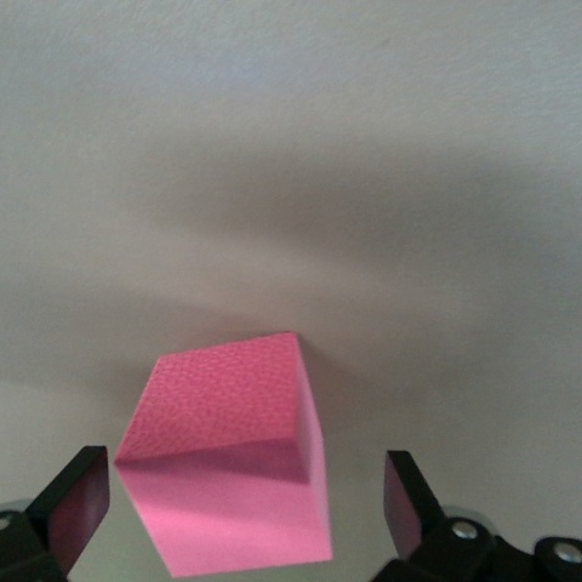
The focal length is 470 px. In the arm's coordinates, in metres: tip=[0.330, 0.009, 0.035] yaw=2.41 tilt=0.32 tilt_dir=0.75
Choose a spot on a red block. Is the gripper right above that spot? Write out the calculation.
Red block: pixel (229, 467)
Where the gripper would land: (247, 473)
Gap right in the picture ≈ -0.002 m
Gap up in the picture ≈ 0.022 m
Picture right, in the arm's axes = (cos(yaw), sin(yaw)) = (cos(2.41), sin(2.41)) = (-0.744, 0.668)
Picture up, in the arm's axes = (-sin(yaw), cos(yaw)) = (-0.668, -0.744)
Move = gap right × picture right + gap up × picture up = -0.002 × (-0.744, 0.668) + 0.022 × (-0.668, -0.744) = (-0.013, -0.018) m
Target = tip + move = (0.330, 0.009) + (-0.013, -0.018) = (0.317, -0.009) m
Length of the move = √((-0.013)² + (-0.018)²) = 0.022 m
Lined up (within 0.02 m)? 0.022 ≥ 0.02, so no
